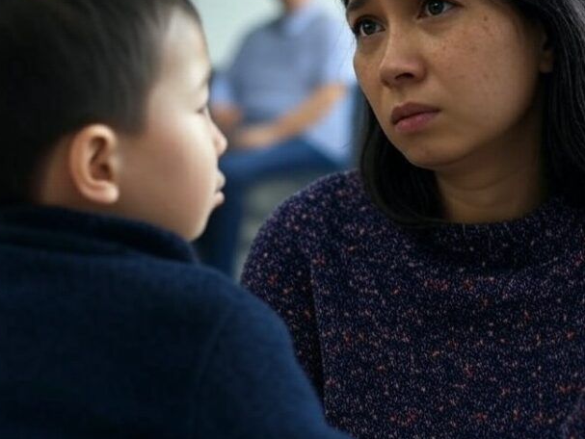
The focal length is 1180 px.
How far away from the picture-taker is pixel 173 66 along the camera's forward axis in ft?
2.43

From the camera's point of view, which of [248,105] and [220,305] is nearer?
[220,305]

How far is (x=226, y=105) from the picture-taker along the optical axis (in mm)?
4749

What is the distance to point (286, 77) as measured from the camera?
4616mm

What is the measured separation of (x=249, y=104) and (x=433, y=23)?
3.65 metres

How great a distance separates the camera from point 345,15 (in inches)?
46.3

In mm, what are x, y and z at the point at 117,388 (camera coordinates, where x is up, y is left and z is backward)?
(-94, 97, -660)

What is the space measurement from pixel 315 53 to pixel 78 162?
390 cm

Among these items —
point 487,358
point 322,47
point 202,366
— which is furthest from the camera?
point 322,47

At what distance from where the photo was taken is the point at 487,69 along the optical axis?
3.51 ft

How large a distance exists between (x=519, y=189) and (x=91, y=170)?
21.3 inches

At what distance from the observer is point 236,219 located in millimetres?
4053

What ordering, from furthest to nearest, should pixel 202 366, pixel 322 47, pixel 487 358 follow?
pixel 322 47 → pixel 487 358 → pixel 202 366

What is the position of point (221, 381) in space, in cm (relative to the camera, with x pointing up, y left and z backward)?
(-9, 4, -65)

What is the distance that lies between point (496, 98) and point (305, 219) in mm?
231

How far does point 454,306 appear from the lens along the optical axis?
3.54 ft

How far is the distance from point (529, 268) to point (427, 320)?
10 cm

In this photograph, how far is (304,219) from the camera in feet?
3.87

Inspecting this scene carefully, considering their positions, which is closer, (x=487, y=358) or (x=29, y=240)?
(x=29, y=240)

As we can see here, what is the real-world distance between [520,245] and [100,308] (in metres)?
0.52

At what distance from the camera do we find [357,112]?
3.46m

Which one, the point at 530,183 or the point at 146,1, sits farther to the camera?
the point at 530,183

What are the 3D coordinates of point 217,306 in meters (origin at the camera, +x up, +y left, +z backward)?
(-0.05, 0.04, -0.66)
